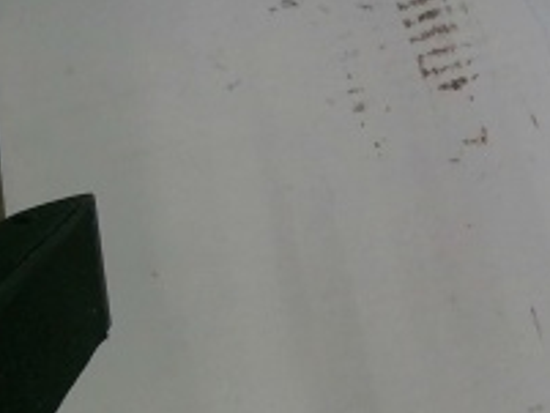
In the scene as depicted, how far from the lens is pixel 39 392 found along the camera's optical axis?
0.078m

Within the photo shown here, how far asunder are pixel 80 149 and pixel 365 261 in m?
0.155

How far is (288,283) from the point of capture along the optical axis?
292 mm

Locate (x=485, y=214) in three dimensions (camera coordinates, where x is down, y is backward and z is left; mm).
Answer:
(4, -297, -108)

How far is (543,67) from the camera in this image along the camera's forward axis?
31.8 cm

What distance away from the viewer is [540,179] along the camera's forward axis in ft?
0.987

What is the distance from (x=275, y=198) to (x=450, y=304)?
0.333 ft

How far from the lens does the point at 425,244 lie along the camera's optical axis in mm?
294

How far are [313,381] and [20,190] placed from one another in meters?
0.172

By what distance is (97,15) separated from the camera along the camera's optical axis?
0.334 m

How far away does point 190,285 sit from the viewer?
0.294 metres

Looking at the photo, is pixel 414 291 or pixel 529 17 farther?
pixel 529 17

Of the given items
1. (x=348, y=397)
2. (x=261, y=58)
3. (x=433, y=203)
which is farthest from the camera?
(x=261, y=58)

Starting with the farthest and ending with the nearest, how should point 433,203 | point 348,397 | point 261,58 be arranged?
1. point 261,58
2. point 433,203
3. point 348,397

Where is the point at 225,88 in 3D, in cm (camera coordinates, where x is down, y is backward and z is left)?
(-6.3, -32.0, 2.5)

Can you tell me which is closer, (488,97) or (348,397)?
(348,397)

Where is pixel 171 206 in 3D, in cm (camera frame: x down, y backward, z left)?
(0.0, -30.4, 5.1)

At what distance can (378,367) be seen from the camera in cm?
28.0

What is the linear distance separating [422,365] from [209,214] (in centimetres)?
12.7

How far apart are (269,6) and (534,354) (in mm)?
230

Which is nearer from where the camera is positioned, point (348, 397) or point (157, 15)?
point (348, 397)

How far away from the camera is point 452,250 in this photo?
293 millimetres

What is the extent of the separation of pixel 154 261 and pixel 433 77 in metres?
0.175
